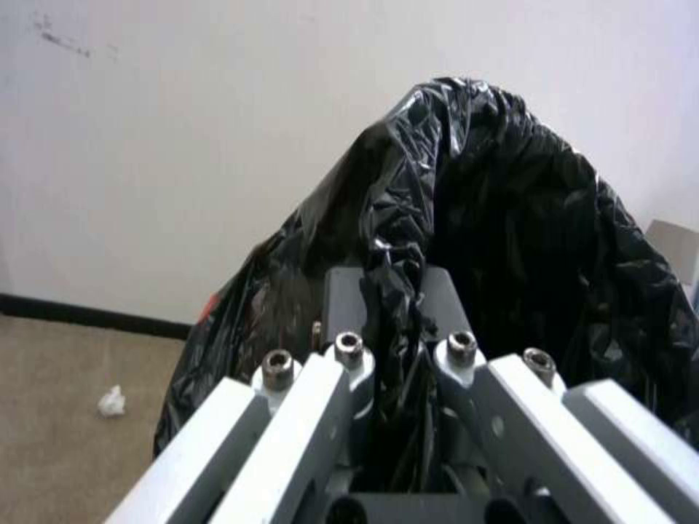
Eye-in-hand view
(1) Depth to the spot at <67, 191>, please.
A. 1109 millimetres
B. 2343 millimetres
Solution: A
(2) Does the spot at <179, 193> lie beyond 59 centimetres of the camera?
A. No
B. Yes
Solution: B
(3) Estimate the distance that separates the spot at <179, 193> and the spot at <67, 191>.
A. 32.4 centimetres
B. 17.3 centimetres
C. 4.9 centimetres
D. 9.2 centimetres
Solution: A
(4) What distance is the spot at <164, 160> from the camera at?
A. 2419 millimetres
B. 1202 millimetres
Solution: B
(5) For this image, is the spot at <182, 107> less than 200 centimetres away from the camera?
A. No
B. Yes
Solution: B
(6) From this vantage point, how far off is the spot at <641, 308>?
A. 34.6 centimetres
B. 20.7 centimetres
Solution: B
